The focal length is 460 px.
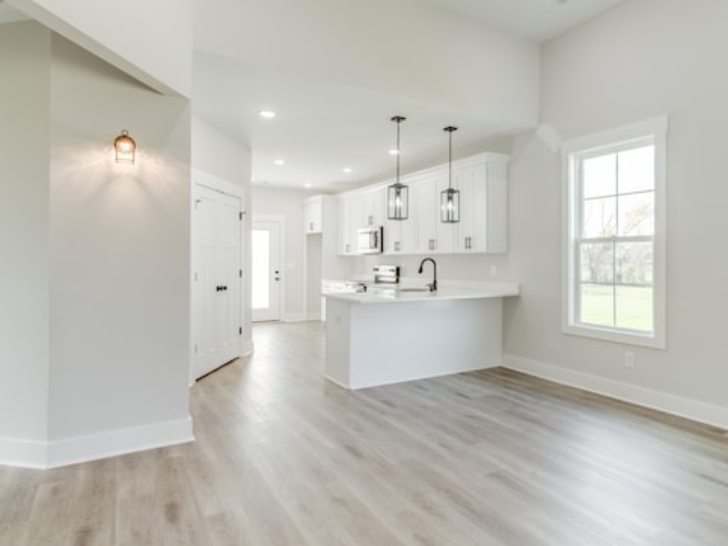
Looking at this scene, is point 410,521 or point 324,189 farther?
point 324,189

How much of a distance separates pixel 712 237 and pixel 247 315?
5280 millimetres

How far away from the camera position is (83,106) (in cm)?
302

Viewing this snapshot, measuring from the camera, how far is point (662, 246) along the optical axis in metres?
3.67

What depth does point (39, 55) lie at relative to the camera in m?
2.96

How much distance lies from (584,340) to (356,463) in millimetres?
2750

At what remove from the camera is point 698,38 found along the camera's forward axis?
133 inches

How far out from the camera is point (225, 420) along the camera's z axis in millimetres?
3707

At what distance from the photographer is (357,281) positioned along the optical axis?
336 inches

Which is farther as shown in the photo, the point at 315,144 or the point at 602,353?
the point at 315,144

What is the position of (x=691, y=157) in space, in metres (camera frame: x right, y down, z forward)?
(2.64, -0.93, 3.45)

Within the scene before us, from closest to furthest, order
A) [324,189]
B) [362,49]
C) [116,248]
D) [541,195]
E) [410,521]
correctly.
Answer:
[410,521] < [116,248] < [362,49] < [541,195] < [324,189]

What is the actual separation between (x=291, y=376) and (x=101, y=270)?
7.94ft

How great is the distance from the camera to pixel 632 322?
3.99 metres

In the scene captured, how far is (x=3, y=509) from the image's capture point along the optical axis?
2463 mm

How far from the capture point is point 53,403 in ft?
9.69

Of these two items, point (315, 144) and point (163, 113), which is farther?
point (315, 144)

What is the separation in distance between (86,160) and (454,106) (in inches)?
121

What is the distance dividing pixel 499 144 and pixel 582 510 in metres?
4.22

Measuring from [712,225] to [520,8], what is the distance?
8.43 feet

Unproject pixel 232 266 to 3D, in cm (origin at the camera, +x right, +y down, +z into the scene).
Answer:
(-158, -9, 576)

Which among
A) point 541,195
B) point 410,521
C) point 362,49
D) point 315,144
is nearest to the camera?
point 410,521

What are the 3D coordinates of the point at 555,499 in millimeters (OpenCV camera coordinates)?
(1005, 1185, 2345)
